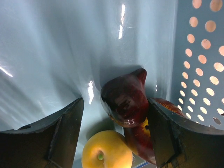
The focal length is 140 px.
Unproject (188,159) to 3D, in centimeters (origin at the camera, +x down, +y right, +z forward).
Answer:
(3.7, 3.6, 6.6)

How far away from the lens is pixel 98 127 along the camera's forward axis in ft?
0.604

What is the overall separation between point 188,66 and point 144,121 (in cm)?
7.3

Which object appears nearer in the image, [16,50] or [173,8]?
[16,50]

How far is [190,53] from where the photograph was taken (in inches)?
5.15

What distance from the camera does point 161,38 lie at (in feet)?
0.452

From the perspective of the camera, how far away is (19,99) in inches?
4.85

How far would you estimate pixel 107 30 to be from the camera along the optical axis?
0.376 ft

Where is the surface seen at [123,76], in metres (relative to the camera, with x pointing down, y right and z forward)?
(-0.007, 0.009, 0.132)

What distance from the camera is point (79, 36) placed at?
0.361 feet

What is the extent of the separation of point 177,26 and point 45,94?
0.142m

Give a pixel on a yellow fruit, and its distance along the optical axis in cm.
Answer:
(105,150), 15.3 cm

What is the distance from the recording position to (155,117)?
0.113 m

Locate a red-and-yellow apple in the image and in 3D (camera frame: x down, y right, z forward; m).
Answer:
[139,141], at (0.060, 0.027, 0.143)

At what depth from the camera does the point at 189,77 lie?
14.8cm

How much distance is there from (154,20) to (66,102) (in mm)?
118

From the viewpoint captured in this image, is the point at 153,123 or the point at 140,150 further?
the point at 140,150

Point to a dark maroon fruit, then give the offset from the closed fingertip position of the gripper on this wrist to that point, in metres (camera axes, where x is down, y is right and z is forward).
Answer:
(124,100), offset (-0.006, 0.008, -0.034)

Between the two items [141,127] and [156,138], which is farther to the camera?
[141,127]

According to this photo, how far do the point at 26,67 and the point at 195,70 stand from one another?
0.506ft
